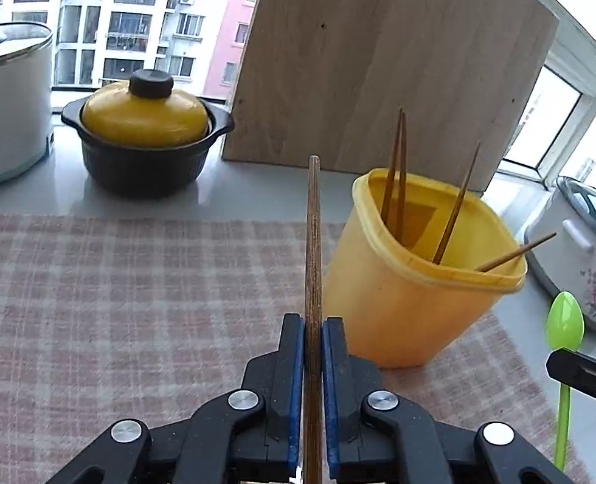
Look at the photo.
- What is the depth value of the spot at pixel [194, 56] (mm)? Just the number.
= 519
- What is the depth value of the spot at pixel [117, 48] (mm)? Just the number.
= 466
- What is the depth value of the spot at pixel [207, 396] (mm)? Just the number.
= 257
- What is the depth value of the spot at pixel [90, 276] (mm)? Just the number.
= 294
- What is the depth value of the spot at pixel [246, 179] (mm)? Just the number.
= 481
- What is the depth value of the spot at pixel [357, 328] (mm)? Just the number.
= 277
